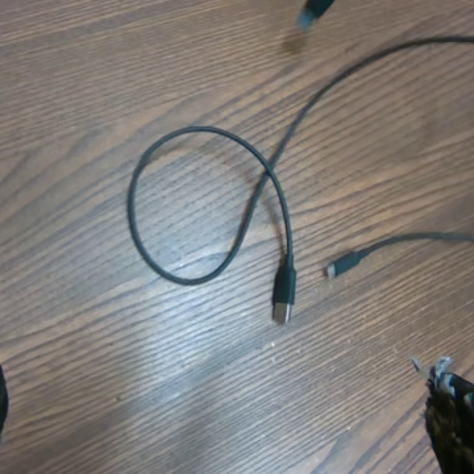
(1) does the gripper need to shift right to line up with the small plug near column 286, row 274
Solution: yes
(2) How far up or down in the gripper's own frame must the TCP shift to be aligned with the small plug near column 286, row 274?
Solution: down by 9.5 cm
